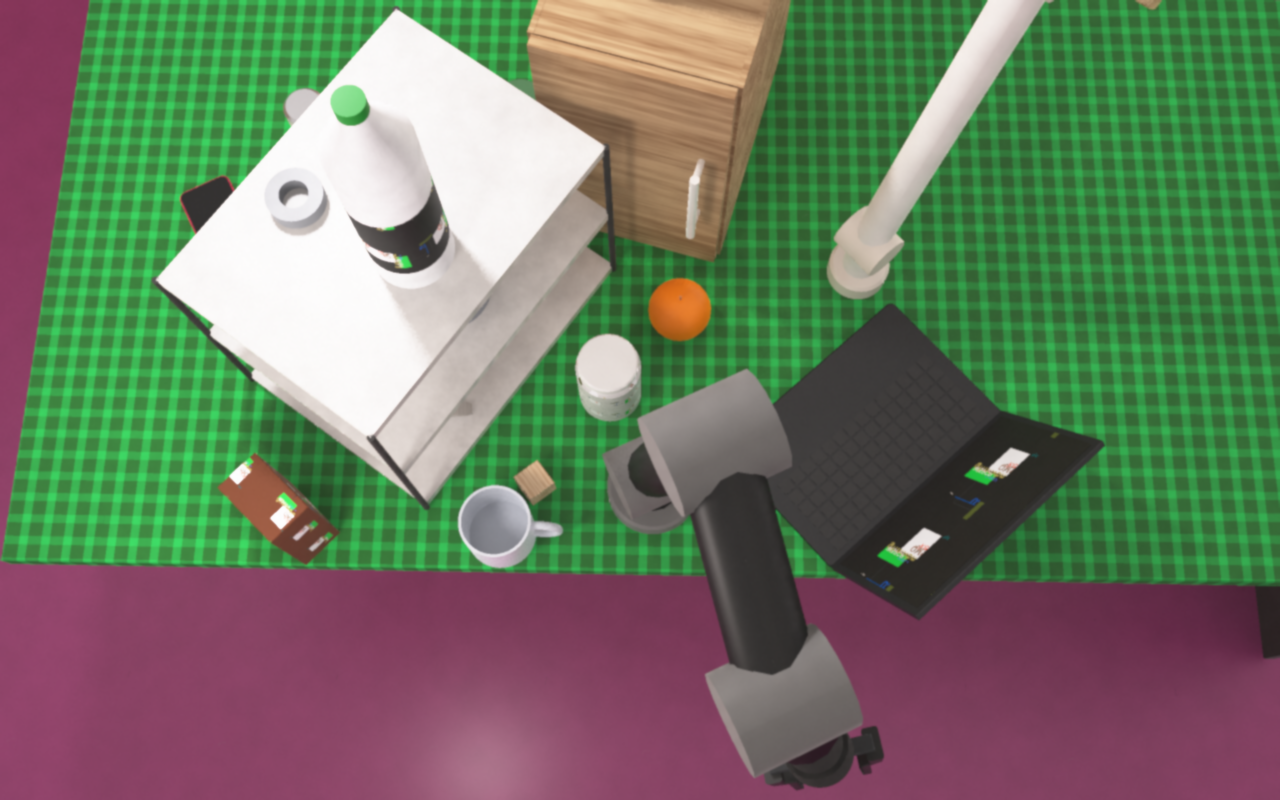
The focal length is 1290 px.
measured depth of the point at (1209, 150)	5.8 feet.
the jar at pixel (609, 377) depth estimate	5.1 feet.
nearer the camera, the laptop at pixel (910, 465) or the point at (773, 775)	The point at (773, 775).
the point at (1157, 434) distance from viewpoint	5.4 feet.
